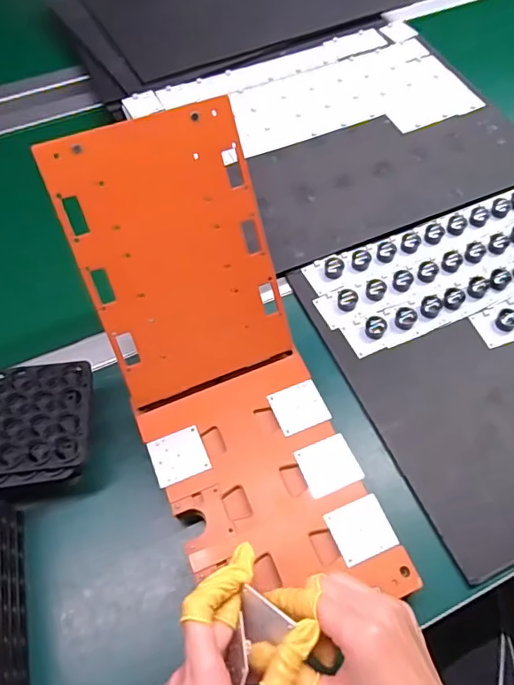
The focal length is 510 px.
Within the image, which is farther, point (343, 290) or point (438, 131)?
point (438, 131)

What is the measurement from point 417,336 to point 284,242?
0.612 ft

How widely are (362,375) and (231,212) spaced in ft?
0.703

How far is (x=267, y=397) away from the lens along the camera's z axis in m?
0.485

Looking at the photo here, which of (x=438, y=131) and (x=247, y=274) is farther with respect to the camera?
(x=438, y=131)

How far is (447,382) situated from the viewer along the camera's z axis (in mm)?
519

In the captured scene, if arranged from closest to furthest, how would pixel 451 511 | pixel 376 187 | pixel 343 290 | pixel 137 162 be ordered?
pixel 137 162 < pixel 451 511 < pixel 343 290 < pixel 376 187

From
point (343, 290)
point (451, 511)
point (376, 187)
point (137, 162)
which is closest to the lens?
point (137, 162)

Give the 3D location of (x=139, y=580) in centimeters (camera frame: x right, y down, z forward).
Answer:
(-10.1, 20.5, 44.1)

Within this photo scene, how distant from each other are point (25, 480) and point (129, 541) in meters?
0.106

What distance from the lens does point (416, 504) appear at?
463 mm

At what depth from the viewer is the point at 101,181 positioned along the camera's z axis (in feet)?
1.324

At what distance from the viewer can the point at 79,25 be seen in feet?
2.645

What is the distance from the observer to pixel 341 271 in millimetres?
590

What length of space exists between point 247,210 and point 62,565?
1.143ft

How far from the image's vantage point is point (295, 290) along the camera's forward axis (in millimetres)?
589

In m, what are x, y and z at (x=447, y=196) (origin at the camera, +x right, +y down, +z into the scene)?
(0.239, -0.183, 0.642)

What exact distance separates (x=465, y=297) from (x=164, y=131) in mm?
365

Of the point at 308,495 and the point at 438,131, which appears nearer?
the point at 308,495

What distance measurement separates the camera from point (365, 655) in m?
0.295

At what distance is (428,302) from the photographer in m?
0.560

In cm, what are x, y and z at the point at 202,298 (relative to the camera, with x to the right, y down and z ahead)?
(-4.9, -4.0, 46.2)

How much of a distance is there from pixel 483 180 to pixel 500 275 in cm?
14.8
